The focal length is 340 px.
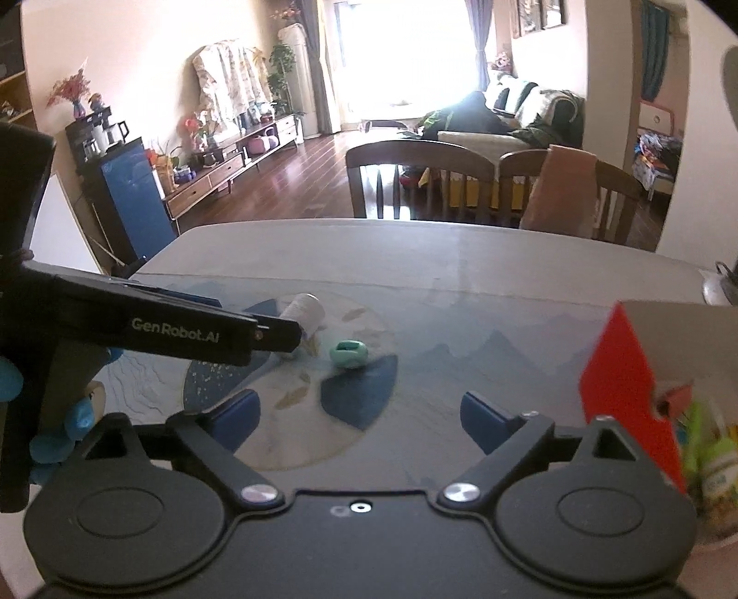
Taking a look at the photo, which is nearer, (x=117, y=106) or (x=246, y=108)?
(x=117, y=106)

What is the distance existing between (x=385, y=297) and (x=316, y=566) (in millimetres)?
386

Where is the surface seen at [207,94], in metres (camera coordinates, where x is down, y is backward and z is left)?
(-2.087, -2.510, 1.464)

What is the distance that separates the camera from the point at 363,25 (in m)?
3.243

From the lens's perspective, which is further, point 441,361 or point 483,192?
point 483,192

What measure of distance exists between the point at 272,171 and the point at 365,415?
145.23 inches

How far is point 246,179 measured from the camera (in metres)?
3.261

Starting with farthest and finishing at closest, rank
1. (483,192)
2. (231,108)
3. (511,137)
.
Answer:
1. (231,108)
2. (511,137)
3. (483,192)

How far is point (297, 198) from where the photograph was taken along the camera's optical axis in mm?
2722

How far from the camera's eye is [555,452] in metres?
0.077

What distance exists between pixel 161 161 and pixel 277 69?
228.3cm

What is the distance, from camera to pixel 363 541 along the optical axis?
4.6 centimetres

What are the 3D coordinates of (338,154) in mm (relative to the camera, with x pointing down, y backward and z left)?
(-1817, -3576, 279)

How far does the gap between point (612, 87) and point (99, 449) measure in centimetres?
216.4

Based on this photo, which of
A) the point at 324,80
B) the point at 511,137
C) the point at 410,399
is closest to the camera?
the point at 410,399

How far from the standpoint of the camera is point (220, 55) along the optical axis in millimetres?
2511

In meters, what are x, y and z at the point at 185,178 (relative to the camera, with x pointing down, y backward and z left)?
(-1.134, -2.400, 1.464)

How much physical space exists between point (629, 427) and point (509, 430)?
0.175m

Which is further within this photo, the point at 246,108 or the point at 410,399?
the point at 246,108

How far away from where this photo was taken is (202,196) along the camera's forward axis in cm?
254.0

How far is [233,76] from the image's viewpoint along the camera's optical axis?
2.753m

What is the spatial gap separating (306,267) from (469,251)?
0.779ft

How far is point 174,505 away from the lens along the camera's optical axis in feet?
0.157
